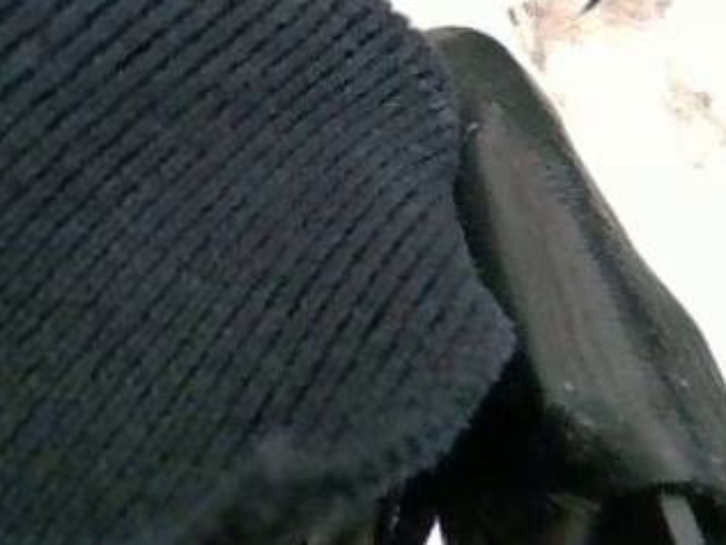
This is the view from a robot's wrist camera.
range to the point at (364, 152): 2.4in
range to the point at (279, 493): 2.5in
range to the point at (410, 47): 2.5in
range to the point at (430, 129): 2.5in
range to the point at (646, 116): 40.2in
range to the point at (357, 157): 2.4in
